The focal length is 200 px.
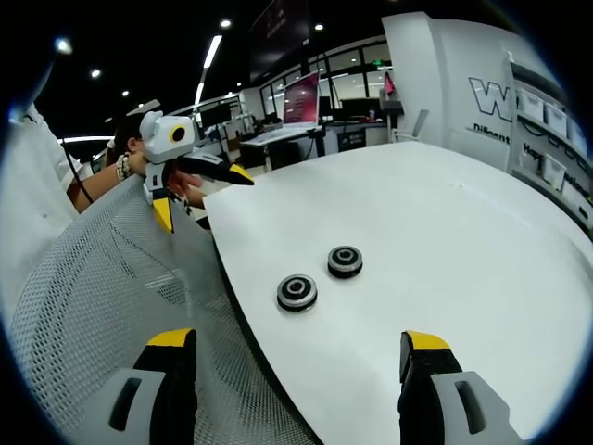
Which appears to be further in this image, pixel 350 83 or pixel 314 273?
pixel 350 83

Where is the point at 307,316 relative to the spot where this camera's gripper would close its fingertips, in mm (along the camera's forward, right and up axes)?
(65, 4, -23)

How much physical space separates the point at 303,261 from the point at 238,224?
169 mm

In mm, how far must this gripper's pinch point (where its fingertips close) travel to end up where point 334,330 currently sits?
64

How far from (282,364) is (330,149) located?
207.6 centimetres

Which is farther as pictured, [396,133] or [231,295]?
[396,133]

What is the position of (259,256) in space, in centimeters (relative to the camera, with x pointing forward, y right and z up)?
(27.8, -5.7, -3.1)

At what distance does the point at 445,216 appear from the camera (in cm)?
28.7

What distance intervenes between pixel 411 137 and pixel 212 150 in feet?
10.187

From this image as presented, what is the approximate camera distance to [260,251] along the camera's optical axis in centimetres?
28.7

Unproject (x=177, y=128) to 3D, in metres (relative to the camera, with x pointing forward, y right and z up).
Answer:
(0.210, -0.175, 0.153)

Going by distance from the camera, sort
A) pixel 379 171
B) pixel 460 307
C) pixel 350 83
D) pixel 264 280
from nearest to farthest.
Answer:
pixel 460 307 < pixel 264 280 < pixel 379 171 < pixel 350 83

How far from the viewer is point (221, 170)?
28.0 cm

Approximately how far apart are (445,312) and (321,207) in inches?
10.96

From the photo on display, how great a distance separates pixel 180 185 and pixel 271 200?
19.8 cm

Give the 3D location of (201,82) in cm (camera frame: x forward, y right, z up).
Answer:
(281.1, -207.2, 323.7)

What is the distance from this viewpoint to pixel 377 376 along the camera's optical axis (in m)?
0.126

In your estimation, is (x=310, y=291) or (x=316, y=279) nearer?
(x=310, y=291)

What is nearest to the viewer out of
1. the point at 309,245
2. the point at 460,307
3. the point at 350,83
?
the point at 460,307

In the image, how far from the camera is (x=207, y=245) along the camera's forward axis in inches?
13.12

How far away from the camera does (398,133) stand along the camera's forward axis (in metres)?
1.800

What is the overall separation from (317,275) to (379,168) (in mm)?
430

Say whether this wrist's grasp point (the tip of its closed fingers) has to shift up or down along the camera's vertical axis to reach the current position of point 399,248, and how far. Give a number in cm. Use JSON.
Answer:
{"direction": "up", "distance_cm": 4.2}

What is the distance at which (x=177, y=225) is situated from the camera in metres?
0.277

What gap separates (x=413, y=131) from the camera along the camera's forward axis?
1.597 meters

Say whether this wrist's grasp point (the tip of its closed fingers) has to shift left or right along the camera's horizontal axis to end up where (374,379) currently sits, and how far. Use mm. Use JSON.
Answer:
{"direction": "right", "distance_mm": 60}

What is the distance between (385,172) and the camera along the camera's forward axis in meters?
0.480
